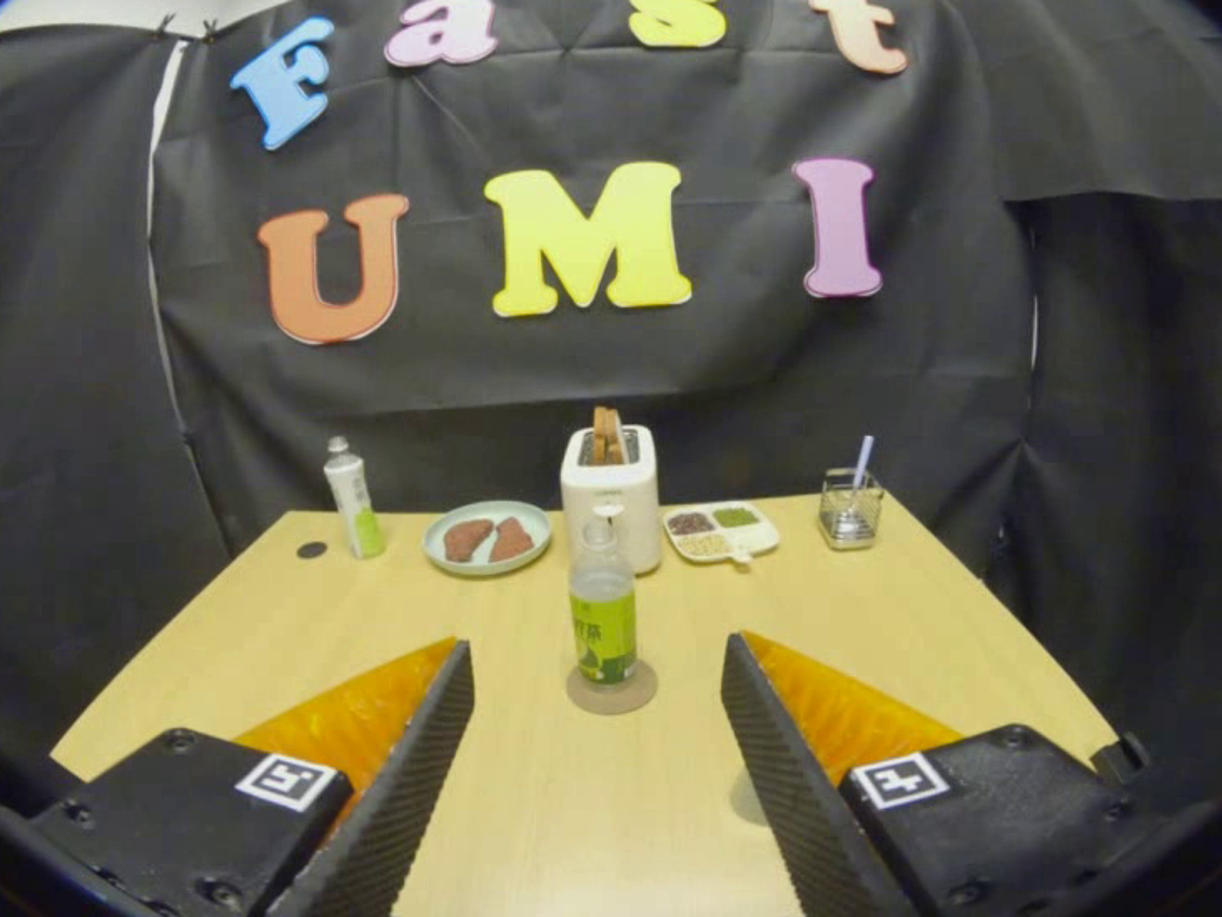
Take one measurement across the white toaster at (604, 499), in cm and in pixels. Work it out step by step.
Physical span ≈ 11.4 cm
Opposite edges: (563, 503), (656, 496)
Apparent span = sqrt((656 - 563)^2 + (503 - 496)^2) = 93 px
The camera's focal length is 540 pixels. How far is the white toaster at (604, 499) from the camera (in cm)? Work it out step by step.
Distance from the camera = focal length * physical span / apparent span = 540 * 11.4 / 93 = 66.2 cm
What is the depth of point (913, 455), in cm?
92.8
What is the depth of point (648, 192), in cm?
83.0
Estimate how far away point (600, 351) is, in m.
0.912
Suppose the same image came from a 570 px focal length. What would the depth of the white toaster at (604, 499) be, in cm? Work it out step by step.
Distance from the camera = focal length * physical span / apparent span = 570 * 11.4 / 93 = 69.9 cm
